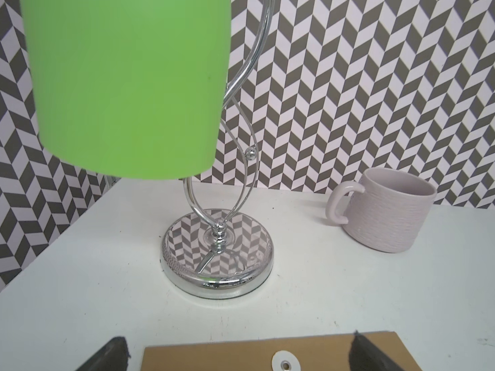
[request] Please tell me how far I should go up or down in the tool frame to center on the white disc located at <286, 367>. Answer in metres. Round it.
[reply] Down: 0.12 m.
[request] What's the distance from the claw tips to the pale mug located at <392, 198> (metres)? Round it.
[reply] 0.31 m.
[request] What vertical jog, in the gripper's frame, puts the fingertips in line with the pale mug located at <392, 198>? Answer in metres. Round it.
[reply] Down: 0.03 m.
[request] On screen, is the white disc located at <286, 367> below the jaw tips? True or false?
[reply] True.
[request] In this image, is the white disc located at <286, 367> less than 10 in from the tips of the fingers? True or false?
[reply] True.
